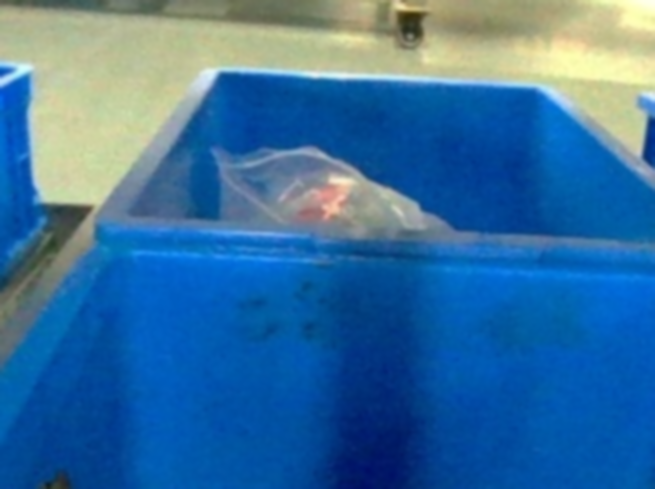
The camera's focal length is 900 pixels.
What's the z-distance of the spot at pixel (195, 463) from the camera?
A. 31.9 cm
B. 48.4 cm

B

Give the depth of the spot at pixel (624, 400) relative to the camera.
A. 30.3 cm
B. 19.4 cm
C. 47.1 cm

C

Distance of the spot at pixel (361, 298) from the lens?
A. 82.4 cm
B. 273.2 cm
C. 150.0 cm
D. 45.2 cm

D

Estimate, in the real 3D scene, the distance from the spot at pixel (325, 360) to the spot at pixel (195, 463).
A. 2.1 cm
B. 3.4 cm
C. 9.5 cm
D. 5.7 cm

C

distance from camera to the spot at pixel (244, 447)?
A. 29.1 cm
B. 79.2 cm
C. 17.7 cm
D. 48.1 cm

D

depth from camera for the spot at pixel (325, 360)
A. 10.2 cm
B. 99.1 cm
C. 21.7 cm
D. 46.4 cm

D

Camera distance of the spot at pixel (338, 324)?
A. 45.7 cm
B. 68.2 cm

A

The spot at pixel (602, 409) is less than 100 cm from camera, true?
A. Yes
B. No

A

